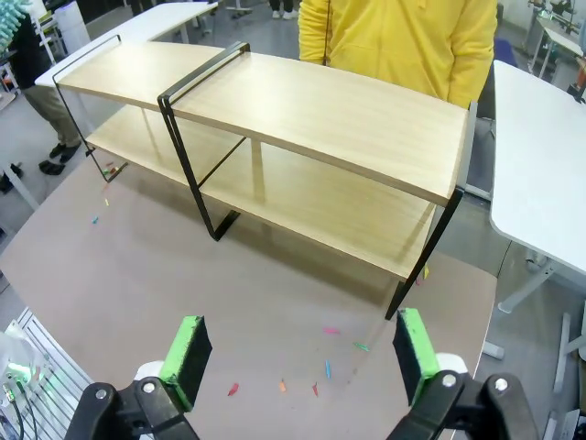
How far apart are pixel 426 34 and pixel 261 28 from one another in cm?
326.1

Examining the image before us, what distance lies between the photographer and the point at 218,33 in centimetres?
318.0

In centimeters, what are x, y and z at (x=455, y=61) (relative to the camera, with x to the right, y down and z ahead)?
(34.9, -35.5, 59.3)

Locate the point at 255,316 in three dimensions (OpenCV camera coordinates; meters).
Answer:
(-0.071, 0.170, 0.607)

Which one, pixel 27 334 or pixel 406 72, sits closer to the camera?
pixel 406 72

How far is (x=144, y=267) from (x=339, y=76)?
0.550m

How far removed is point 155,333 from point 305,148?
46.4 cm

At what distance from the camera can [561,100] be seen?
1042mm

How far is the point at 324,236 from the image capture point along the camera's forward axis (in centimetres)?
51.4

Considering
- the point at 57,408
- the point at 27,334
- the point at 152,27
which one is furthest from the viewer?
the point at 152,27

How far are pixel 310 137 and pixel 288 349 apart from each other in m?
0.376

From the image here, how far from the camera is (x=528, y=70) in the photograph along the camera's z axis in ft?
8.534

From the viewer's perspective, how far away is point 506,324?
118.7 cm

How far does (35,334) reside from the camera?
0.708 m

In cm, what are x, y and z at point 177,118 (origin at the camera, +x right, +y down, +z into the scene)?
(-27.6, -25.5, 72.4)

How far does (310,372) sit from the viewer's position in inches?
21.31

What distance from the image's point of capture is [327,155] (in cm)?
36.7

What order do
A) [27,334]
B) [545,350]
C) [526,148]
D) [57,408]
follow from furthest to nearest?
[545,350] > [526,148] > [27,334] > [57,408]

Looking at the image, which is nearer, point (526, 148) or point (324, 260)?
point (324, 260)

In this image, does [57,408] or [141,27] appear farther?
[141,27]

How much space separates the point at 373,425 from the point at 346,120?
481 mm

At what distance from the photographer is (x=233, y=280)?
0.652 meters

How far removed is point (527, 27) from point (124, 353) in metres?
5.242
